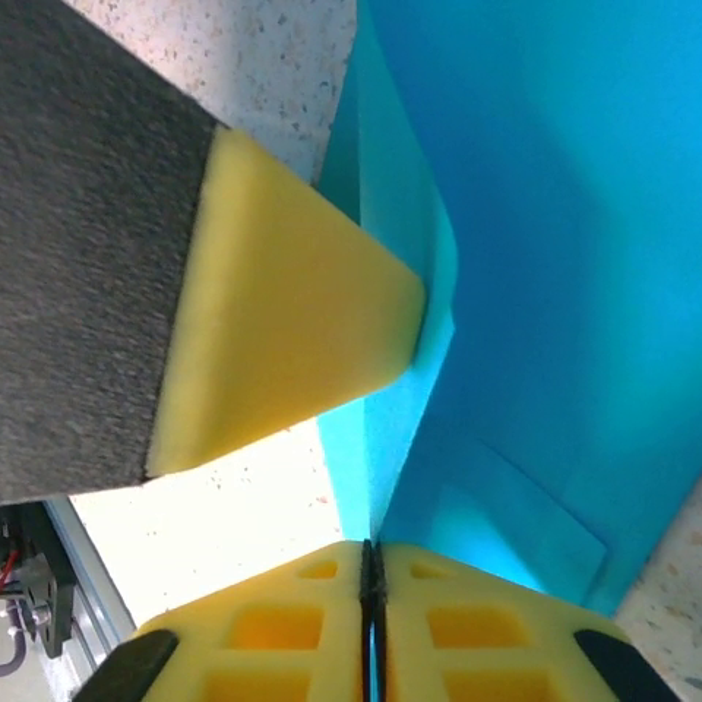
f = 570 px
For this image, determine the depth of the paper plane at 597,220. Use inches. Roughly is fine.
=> 3 in
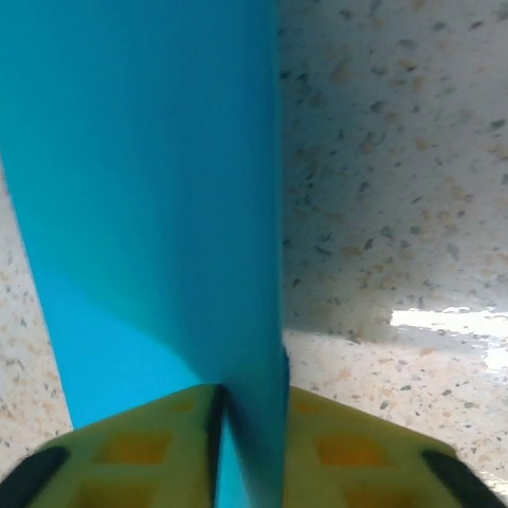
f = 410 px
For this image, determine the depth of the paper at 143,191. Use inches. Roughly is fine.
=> 4 in
